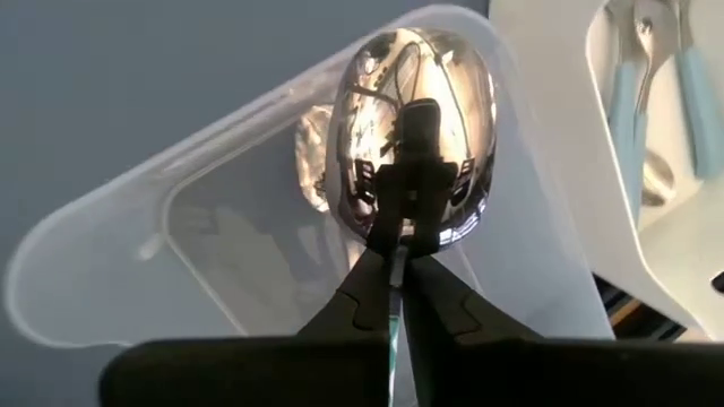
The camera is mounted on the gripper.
| distance point (707, 148) to the shiny silver spoon at (413, 135) (inches) | 9.4 |
| range the white bin at (668, 244) to point (127, 113) (inches) | 11.1 |
| point (285, 243) to point (149, 328) dist (inches) | 2.9 |
| the shiny silver spoon at (413, 135) depth estimate (inches) | 3.2 |
| point (149, 328) z distance from camera (inches) | 6.8 |
| point (24, 115) to point (628, 59) dist (inches) | 11.5 |
